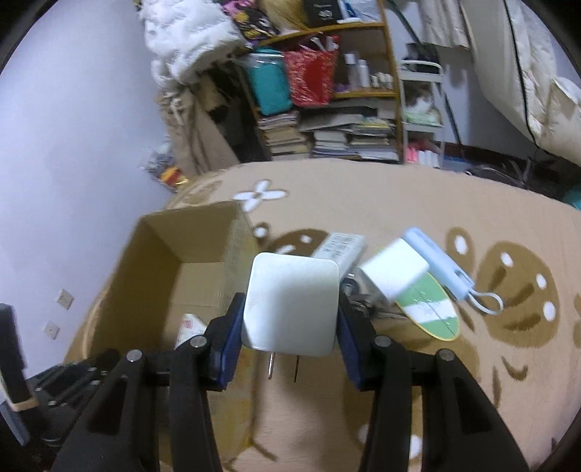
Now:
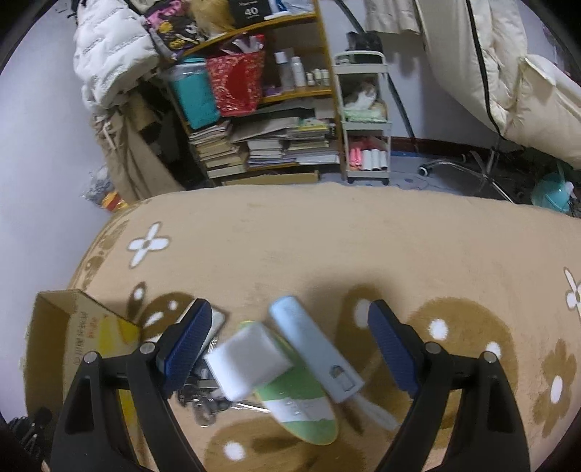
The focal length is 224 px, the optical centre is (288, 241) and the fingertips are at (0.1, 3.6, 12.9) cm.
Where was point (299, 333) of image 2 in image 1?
[429, 248]
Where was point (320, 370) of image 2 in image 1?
[448, 273]
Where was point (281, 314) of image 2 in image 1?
[414, 236]
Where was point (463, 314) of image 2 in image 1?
[520, 253]
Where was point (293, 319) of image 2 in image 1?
[423, 239]
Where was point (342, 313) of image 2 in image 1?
[447, 243]
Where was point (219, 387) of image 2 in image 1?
[373, 293]
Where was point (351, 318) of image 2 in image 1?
[454, 247]
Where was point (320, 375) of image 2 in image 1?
[448, 278]
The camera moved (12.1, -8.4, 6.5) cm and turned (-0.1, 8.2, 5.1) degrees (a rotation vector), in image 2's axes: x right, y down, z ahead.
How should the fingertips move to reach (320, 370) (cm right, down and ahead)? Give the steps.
Same point in image 1: (448, 273)
Lens distortion: too large to triangulate
Depth ≈ 15.7 cm
Right of the camera ≈ 2.6 cm
Down from the camera ≈ 10.3 cm
From the fingertips = (right, down, depth) - fingertips = (2.6, 10.3, 15.7) - (0.1, 3.6, 12.9) = (2.5, 6.7, 2.8) cm
Would closing now pinch that exact spot? no
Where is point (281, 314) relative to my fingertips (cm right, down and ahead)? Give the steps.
Same point in image 1: (414, 236)
Lens distortion: too large to triangulate
Depth ≈ 19.5 cm
Right of the camera ≈ -0.6 cm
Down from the camera ≈ 6.6 cm
From the fingertips = (right, down, depth) - fingertips = (-0.6, 6.6, 19.5) - (0.1, 3.6, 12.9) = (-0.7, 3.0, 6.6) cm
Would closing now pinch that exact spot? no
